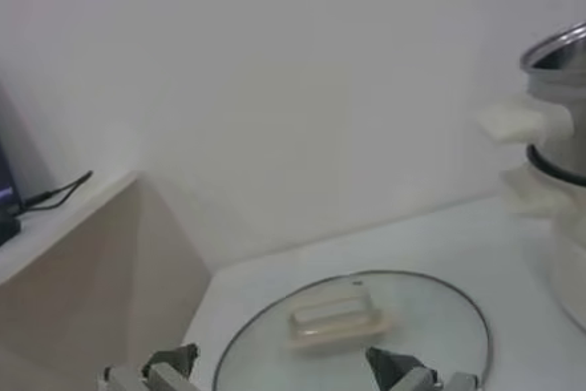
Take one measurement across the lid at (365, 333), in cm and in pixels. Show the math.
Actual size ≈ 27.8 cm
Opposite edges: (238, 333), (489, 333)
Apparent size = 489 − 238 = 251 px
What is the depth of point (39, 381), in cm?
93.8
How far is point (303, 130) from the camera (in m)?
0.632
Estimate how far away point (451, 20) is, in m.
0.543
